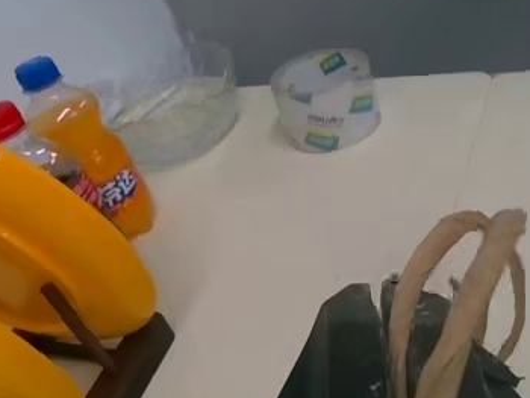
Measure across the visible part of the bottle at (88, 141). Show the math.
Physical span ≈ 15.5 cm
Edges: (20, 64), (153, 215)
Span in pixels = √((153 - 20)² + (215 - 64)²) = 201 px
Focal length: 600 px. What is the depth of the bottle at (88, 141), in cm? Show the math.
Distance from the camera = focal length × physical span / span in pixels = 600 × 15.5 / 201 = 46.3 cm
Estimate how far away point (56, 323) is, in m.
0.365
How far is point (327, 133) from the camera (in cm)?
52.2
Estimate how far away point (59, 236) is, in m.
0.287
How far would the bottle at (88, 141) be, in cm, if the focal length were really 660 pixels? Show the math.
Distance from the camera = focal length × physical span / span in pixels = 660 × 15.5 / 201 = 50.9 cm
